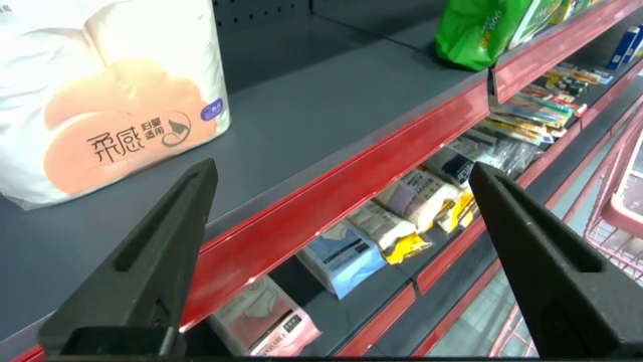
the spot at pixel (94, 74) distance from lens (metres):
0.19
distance from the spot at pixel (591, 292) to the spot at pixel (35, 79) (metres):
0.24
nearer item, the spot at pixel (601, 338) vs the white tissue pack at (100, 91):
spot at pixel (601, 338)
the spot at pixel (557, 126) depth estimate (metres):
0.96
measured depth of the spot at pixel (185, 36) (metres):
0.21
distance the white tissue pack at (100, 91) to the spot at pixel (557, 126) (metres):
1.13
